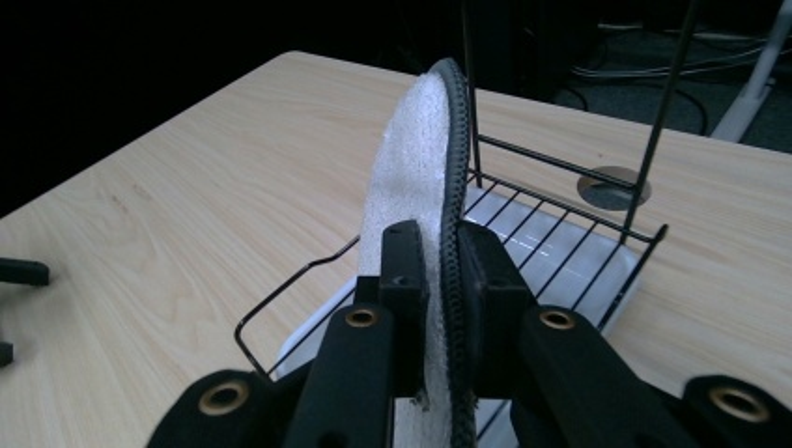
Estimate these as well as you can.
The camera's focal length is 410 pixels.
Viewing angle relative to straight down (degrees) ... 45
